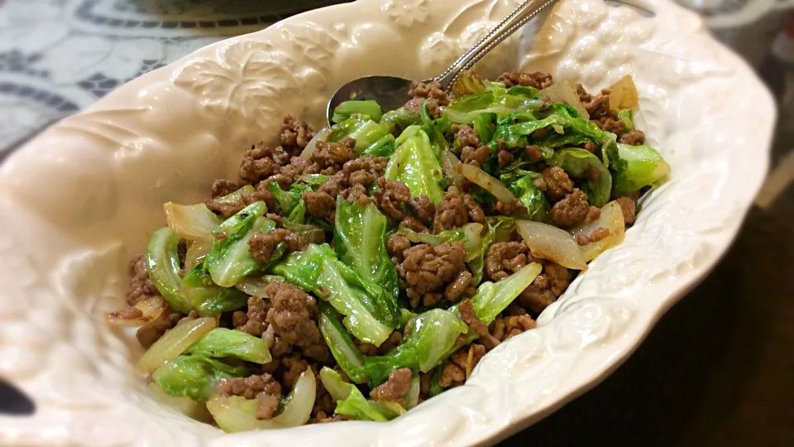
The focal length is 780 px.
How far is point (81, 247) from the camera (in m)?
0.311
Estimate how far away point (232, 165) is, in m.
0.372
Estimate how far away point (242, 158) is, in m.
0.374
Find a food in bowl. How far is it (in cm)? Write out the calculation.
Position in the image: (385, 251)
Endpoints: (141, 362), (641, 131)
Size in the image = sqrt((641 - 141)^2 + (362 - 131)^2) = 551 px
Physical size: about 23.0 cm
Distance = focal length * physical size / size in the image = 780 * 23.0 / 551 = 32.6 cm
